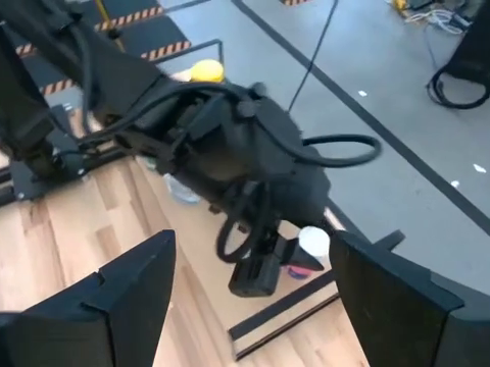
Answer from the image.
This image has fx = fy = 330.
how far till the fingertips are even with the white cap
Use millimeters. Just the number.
242
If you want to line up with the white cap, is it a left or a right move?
right
